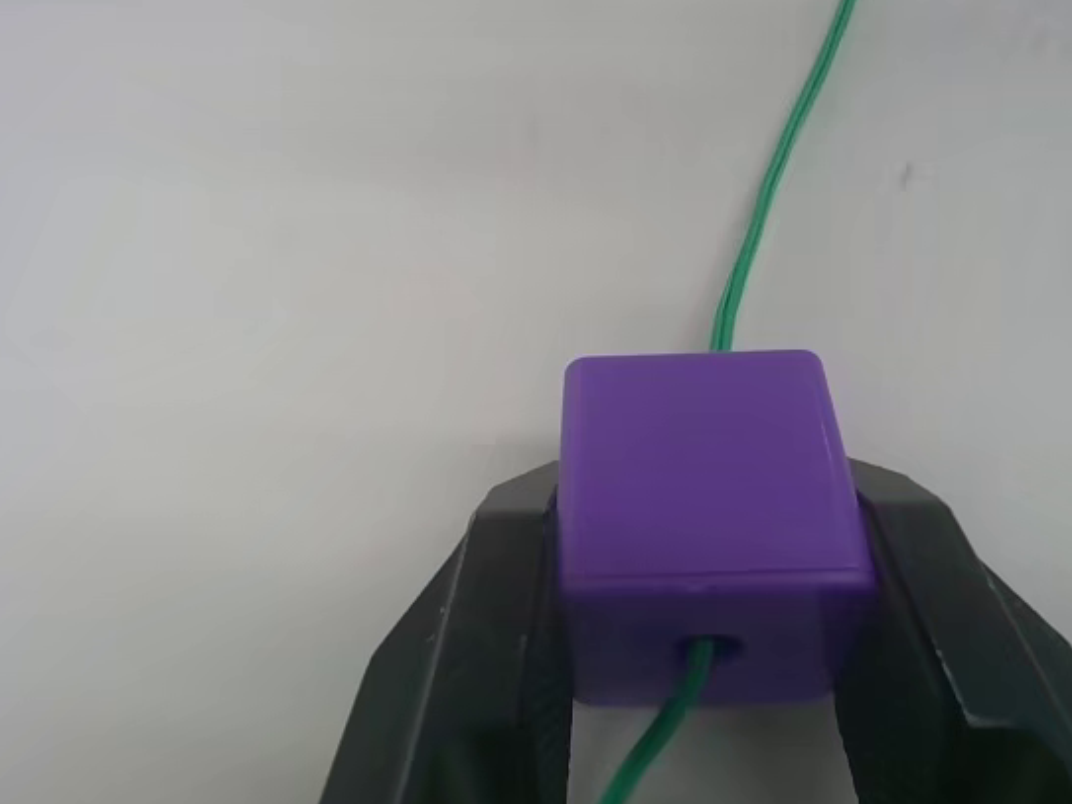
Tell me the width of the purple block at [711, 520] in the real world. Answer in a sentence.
For the purple block at [711, 520], the width is 2.8 cm.
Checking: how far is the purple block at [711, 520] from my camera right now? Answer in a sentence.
From the lens, the purple block at [711, 520] is about 7.2 cm away.
